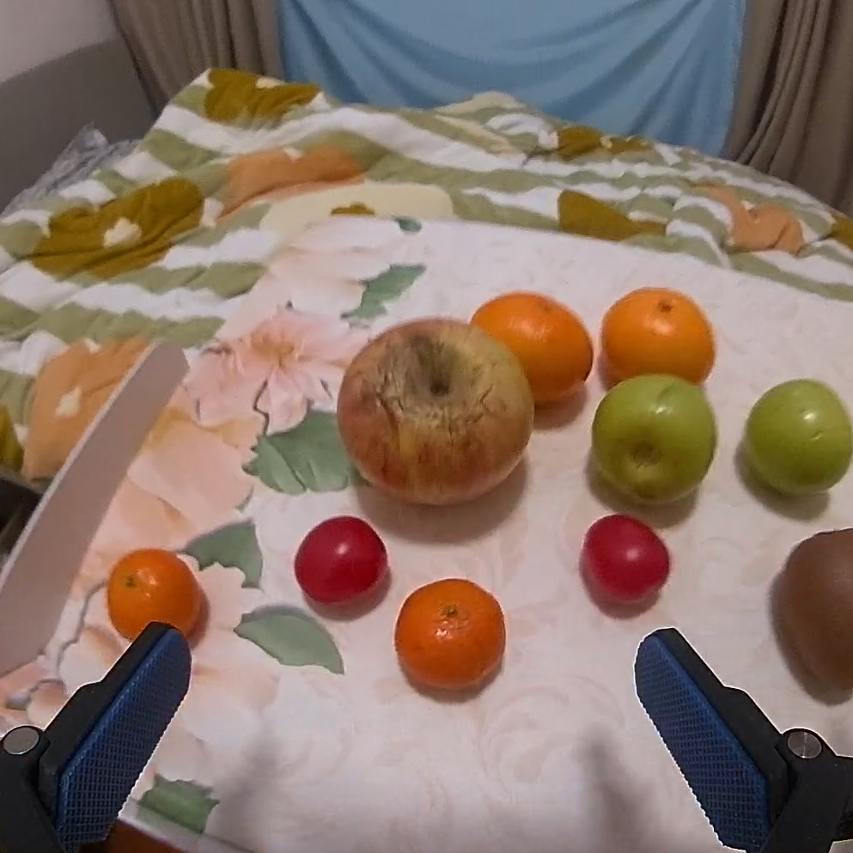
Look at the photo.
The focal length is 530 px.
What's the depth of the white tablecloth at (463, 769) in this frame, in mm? About 152 millimetres.
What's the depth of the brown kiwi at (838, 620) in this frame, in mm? About 140 millimetres.
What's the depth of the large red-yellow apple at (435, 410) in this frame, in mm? About 175 millimetres.
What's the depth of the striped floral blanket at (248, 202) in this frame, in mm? About 771 millimetres.
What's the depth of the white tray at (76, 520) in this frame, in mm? About 193 millimetres.
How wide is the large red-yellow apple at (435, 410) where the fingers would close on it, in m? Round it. About 0.07 metres.
